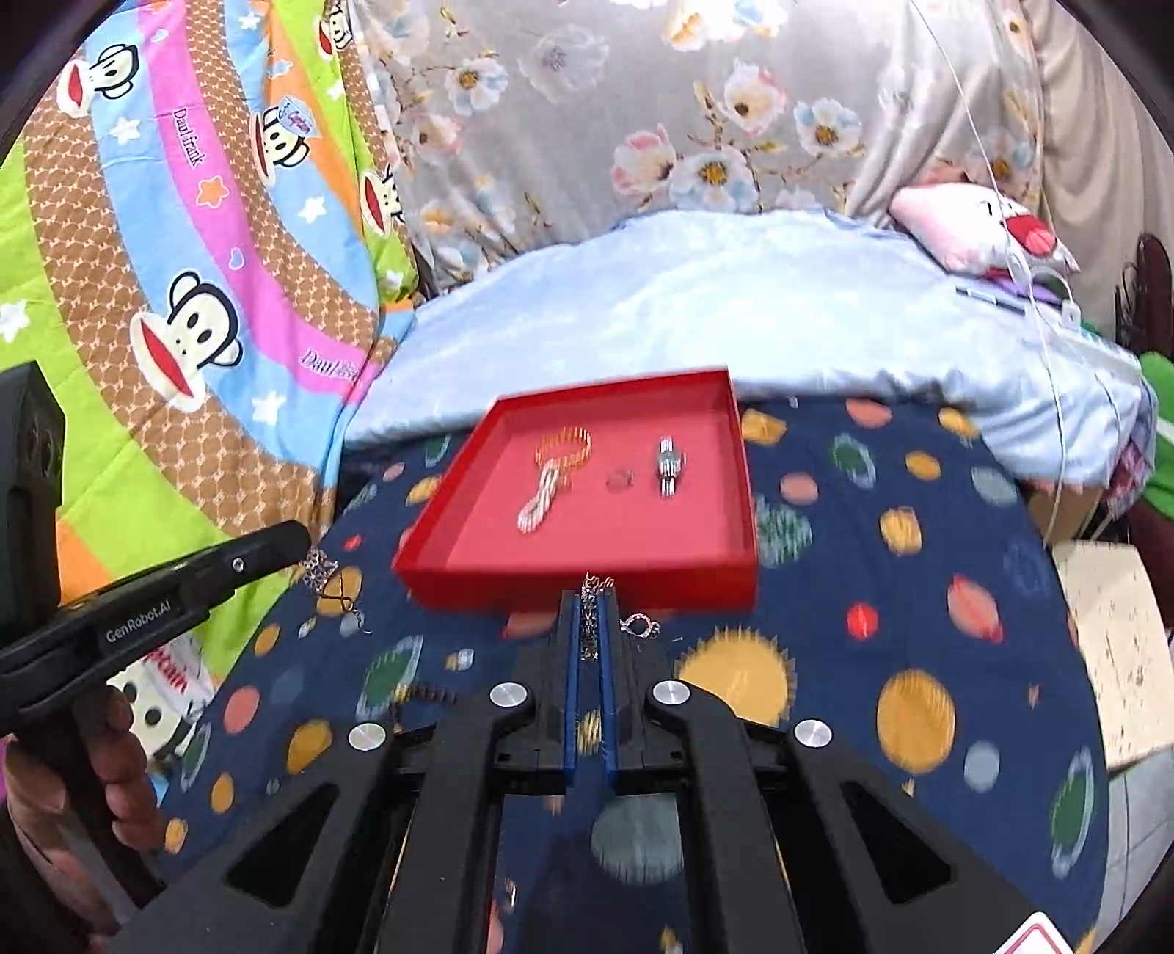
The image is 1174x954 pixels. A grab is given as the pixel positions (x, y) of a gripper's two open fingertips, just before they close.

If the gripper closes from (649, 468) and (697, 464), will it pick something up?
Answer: Yes

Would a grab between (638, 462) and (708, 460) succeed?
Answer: Yes

